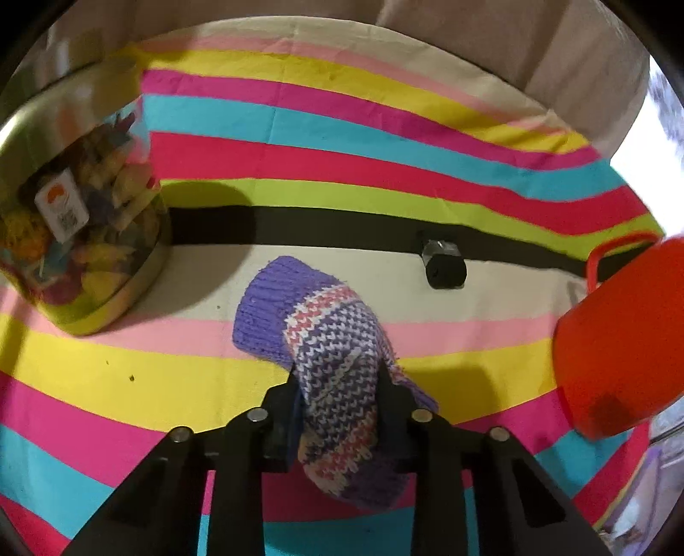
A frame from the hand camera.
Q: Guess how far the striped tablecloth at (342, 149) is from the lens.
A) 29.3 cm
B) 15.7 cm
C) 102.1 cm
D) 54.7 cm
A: A
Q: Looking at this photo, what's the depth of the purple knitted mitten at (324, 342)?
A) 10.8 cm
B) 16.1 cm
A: A
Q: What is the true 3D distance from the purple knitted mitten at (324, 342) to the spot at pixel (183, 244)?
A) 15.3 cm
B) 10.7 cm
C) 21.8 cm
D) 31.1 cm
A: A
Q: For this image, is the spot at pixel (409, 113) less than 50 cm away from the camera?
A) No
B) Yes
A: B
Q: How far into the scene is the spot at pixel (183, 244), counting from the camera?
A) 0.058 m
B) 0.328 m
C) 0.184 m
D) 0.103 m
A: C
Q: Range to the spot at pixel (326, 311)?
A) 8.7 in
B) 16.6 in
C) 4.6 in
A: C
